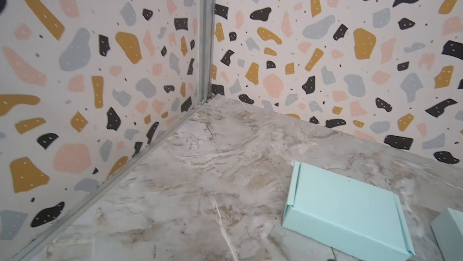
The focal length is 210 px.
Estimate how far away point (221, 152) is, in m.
0.427
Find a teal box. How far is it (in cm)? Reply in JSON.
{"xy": [339, 210], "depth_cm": 28.8}
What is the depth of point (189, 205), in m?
0.327
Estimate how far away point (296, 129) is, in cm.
51.4
